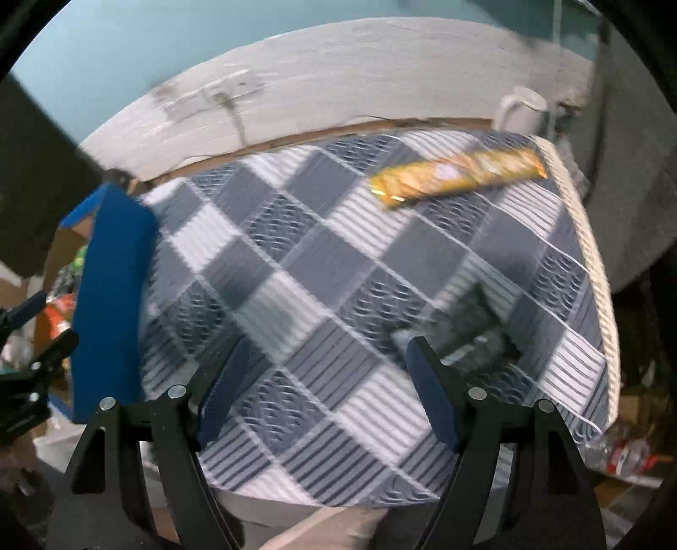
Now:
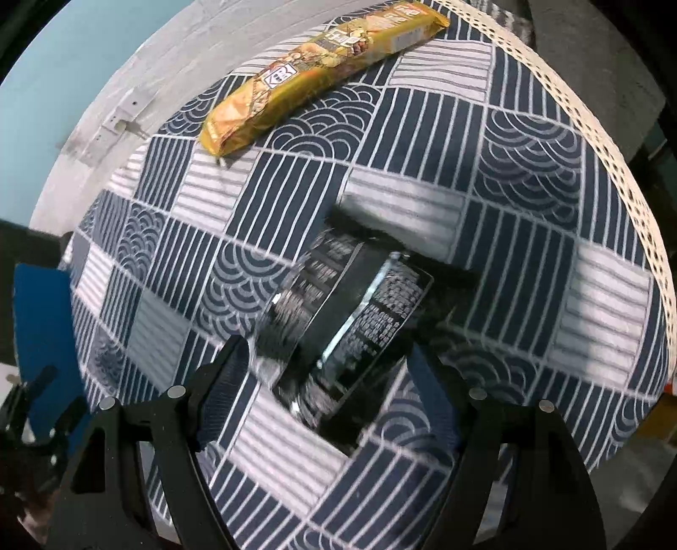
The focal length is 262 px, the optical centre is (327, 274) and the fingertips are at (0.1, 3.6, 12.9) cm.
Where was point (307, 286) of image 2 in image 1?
[441, 321]
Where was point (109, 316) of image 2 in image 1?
[217, 277]
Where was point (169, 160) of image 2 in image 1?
[331, 178]
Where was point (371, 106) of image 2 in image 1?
[486, 217]
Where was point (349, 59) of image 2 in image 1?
[487, 182]
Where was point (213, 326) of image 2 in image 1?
[352, 319]
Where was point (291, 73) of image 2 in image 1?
[455, 175]
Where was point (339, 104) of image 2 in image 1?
[468, 206]
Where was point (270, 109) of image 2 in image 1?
[435, 193]
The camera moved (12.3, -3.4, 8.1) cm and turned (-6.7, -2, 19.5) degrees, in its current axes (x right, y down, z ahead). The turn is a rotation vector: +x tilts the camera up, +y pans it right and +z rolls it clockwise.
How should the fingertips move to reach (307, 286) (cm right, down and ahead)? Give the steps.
In image 1: (441, 321)
Lens distortion: too large to triangulate
Depth by eye ≈ 12.2 cm
Right of the camera = (x − centre x) × depth / focal length = (307 − 327) × 12.2 / 262 = -0.9 cm
Down from the camera = (y − centre y) × depth / focal length = (286 − 274) × 12.2 / 262 = 0.6 cm
Offset = (right, down, depth) − fingertips = (-0.9, 0.6, 12.2) − (0.1, 3.6, 12.9) = (-1.0, -3.0, -0.7) cm
Between the fingers? no
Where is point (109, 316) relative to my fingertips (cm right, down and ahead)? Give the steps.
In image 1: (217, 277)
Lens distortion: too large to triangulate
Depth by eye ≈ 21.0 cm
Right of the camera ≈ -23.9 cm
Down from the camera ≈ 4.6 cm
Offset = (right, down, depth) − fingertips = (-23.9, 4.6, 21.0) − (0.1, 3.6, 12.9) = (-24.0, 1.0, 8.1) cm
Between the fingers? no
